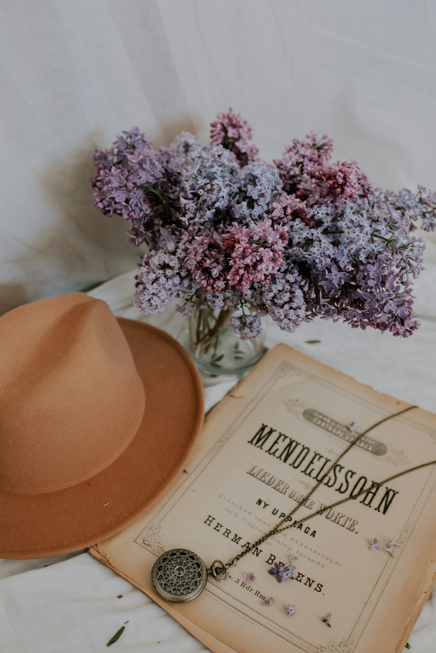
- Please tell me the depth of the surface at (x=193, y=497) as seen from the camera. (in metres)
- 0.715 metres
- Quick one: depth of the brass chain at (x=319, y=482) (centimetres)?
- 72.9 centimetres
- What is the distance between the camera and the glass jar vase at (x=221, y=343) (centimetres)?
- 87.9 centimetres
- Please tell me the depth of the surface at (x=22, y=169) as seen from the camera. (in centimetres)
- 78.5 centimetres
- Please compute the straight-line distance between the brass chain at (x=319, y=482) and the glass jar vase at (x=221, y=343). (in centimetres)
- 22.6 centimetres
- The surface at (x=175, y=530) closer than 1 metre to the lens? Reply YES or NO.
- YES
